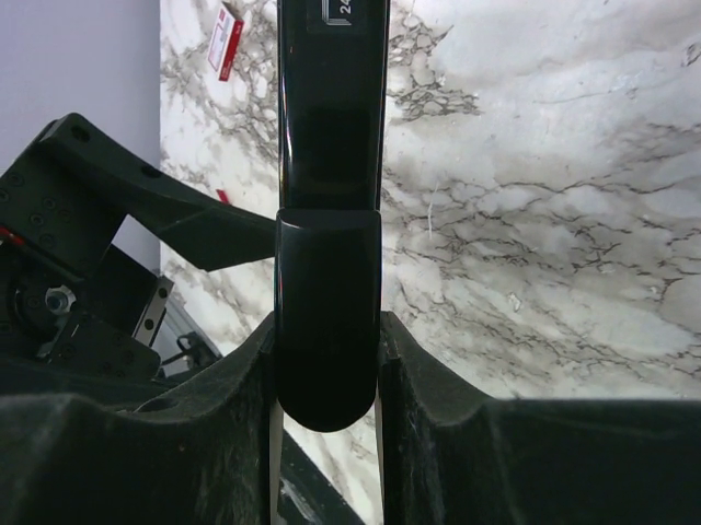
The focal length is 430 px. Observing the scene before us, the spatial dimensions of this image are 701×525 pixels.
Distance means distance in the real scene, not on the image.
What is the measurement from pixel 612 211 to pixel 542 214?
0.035 m

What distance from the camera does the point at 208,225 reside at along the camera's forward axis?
0.696 feet

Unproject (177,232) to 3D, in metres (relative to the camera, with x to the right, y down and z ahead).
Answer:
(-0.088, -0.016, 0.218)

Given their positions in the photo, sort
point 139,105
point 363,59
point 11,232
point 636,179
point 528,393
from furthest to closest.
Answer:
1. point 139,105
2. point 636,179
3. point 11,232
4. point 363,59
5. point 528,393

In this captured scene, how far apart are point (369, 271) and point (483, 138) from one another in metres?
0.188

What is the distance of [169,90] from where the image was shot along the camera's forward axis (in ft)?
2.009

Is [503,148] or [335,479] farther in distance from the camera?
[335,479]

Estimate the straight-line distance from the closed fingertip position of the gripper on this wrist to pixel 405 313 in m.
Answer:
0.187

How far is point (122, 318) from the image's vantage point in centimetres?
22.4

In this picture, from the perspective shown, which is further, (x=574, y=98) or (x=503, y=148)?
(x=503, y=148)

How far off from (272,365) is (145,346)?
0.424 feet

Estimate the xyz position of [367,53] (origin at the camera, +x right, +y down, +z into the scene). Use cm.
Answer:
(0.3, -5.0, 10.1)

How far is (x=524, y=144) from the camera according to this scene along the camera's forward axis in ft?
0.793

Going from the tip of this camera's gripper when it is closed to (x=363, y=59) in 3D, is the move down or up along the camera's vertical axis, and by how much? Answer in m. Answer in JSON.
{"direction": "up", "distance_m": 0.066}

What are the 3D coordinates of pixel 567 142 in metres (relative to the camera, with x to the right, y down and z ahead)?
(0.113, -0.064, 0.224)

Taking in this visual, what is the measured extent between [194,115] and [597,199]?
0.502m

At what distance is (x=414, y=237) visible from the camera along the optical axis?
0.312 metres

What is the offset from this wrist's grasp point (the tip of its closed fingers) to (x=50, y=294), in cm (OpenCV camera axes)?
(-12.8, -0.5, 4.1)

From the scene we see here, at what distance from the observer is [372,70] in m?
0.102

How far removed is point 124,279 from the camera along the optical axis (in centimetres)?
22.9

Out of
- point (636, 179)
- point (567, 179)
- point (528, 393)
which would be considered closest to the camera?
point (528, 393)

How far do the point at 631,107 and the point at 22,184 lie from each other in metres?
0.274

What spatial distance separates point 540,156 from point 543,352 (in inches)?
4.41

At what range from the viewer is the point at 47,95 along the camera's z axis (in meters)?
0.589

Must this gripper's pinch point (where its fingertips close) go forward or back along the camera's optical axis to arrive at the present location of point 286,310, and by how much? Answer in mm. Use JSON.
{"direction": "back", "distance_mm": 42}

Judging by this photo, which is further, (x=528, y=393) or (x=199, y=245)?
(x=199, y=245)

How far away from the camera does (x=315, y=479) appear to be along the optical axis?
18.16 inches
